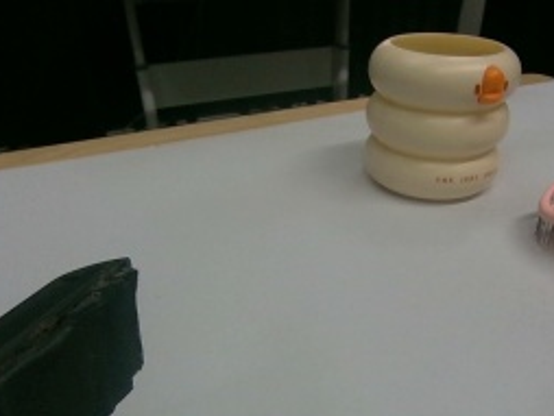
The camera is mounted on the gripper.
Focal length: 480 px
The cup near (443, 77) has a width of 0.095 m.
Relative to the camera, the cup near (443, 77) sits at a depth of 0.293 m.
